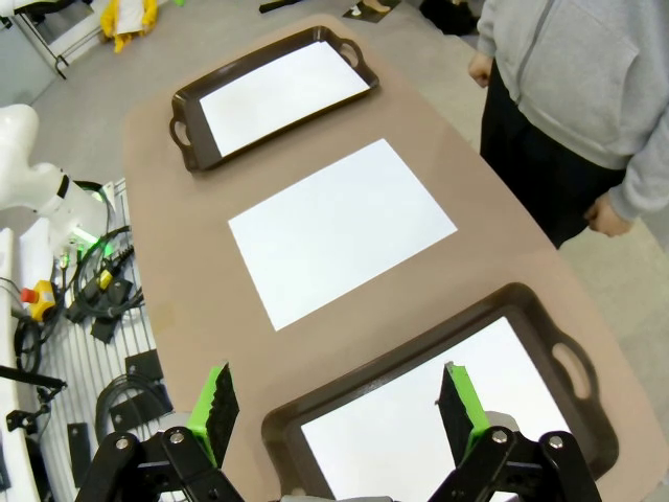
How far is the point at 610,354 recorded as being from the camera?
1.144 feet

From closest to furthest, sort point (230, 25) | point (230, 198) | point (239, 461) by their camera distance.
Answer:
point (239, 461) → point (230, 198) → point (230, 25)

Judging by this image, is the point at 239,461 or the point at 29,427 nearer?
the point at 239,461

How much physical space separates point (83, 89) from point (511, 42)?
3239mm

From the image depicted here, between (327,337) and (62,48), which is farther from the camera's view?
(62,48)

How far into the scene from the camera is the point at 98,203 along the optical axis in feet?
2.269

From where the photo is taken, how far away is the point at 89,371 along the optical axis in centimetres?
58.7

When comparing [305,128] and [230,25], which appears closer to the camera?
[305,128]

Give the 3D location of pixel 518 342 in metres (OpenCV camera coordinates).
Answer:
(0.218, 0.090, 0.387)

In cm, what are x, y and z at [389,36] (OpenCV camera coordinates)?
(34.5, -122.8, 180.2)

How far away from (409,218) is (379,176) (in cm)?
7.7

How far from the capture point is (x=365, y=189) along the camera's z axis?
51.1 centimetres

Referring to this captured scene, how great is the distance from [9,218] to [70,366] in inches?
88.90

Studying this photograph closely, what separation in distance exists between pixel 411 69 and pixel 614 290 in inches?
52.29

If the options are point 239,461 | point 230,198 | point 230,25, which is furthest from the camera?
point 230,25

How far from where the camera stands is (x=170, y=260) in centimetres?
54.3

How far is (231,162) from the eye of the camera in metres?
0.588

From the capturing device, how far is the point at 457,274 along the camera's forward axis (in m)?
0.435

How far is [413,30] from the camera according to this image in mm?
1767

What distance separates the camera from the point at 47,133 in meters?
2.366

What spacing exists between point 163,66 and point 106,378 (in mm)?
2244

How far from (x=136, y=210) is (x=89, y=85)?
2.794 metres

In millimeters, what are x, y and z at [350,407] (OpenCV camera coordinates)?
(28, 162, 406)
